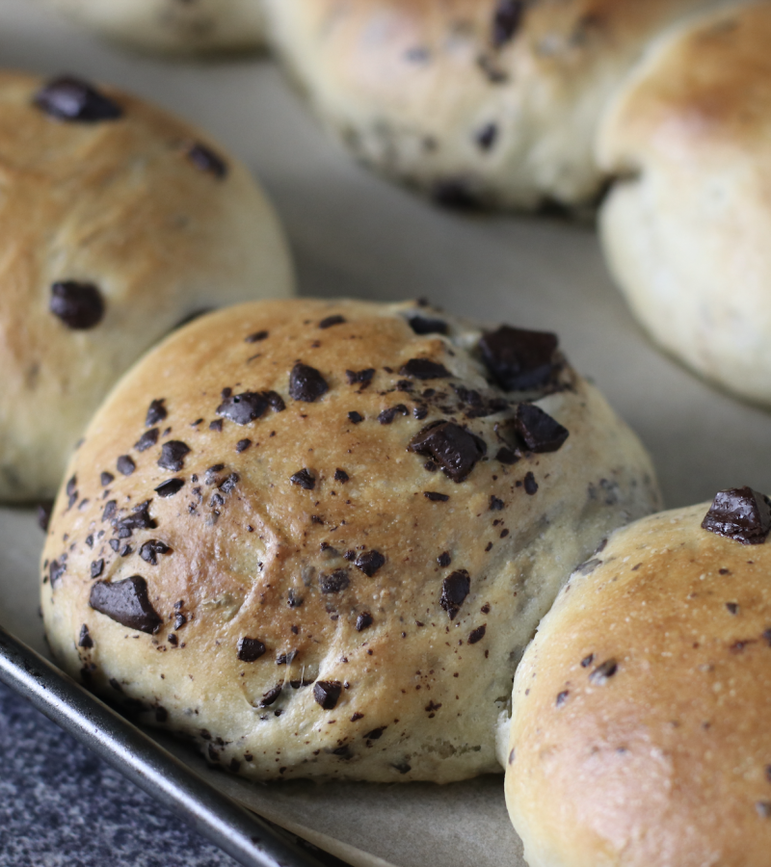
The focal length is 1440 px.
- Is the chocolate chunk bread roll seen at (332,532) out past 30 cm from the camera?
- no
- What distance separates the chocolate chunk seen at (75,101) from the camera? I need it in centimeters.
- The camera is separated from the chocolate chunk seen at (75,101) by 25.7 cm.
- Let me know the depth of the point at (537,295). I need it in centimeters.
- The depth at the point at (537,295) is 28.8 cm.
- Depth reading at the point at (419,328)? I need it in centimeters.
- The distance from the camera to the point at (419,328) comes out to 22.5 cm.
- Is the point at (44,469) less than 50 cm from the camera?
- yes
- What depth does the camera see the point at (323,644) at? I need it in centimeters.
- The point at (323,644) appears at a camera distance of 19.9 cm.
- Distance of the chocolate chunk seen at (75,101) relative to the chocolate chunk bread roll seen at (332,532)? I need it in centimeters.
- The 3D distance between the chocolate chunk bread roll seen at (332,532) and the chocolate chunk seen at (75,101) comes to 10.4 cm.
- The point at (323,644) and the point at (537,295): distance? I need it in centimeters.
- The Euclidean distance from the point at (323,644) to the point at (537,295) measures 11.2 cm.
